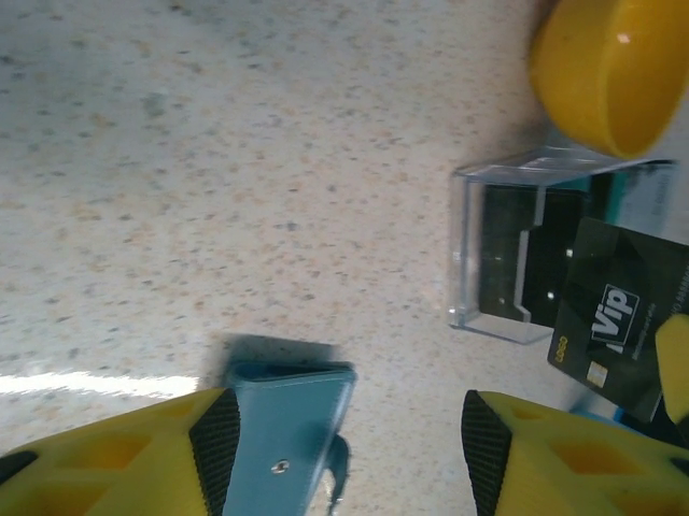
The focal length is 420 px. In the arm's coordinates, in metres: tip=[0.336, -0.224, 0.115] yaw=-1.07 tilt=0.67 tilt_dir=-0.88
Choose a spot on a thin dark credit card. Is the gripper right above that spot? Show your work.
Thin dark credit card: at (619, 312)
Where the gripper would land: (195, 273)
Gap right in the picture ≈ 0.162 m
Gap up in the picture ≈ -0.029 m
Picture right, in the arm's axes = (cos(yaw), sin(yaw)) = (cos(-1.07), sin(-1.07)) = (0.480, -0.877)
Picture up, in the arm's axes = (-sin(yaw), cos(yaw)) = (0.877, 0.480)
Move = gap right · picture right + gap up · picture up = 0.162 · (0.480, -0.877) + (-0.029) · (0.877, 0.480) = (0.052, -0.156) m
Goal = tip + move = (0.336, -0.224) + (0.052, -0.156) = (0.388, -0.380) m
Distance to move = √(0.052² + (-0.156)²) = 0.164 m
Lined up (within 0.02 m)? 0.164 ≥ 0.02, so no
